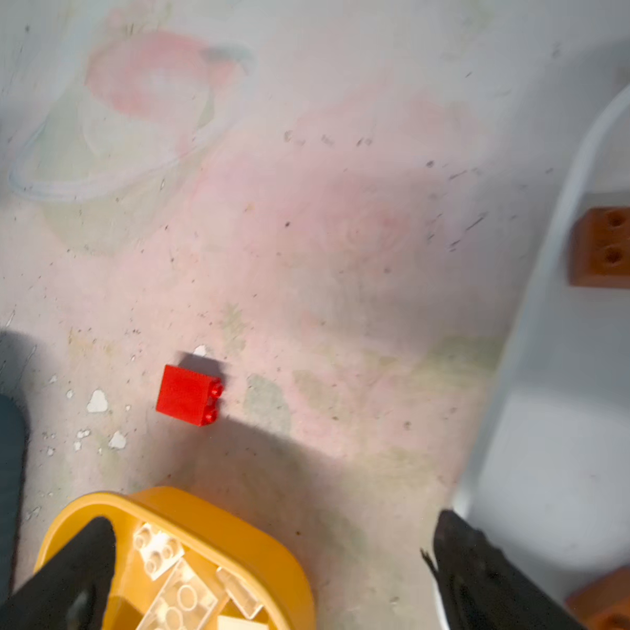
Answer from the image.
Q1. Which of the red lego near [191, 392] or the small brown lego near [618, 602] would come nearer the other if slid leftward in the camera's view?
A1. the small brown lego

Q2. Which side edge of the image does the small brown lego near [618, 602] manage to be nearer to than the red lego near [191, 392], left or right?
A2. right

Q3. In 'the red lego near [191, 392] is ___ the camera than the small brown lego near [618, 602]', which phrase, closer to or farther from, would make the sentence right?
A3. farther from

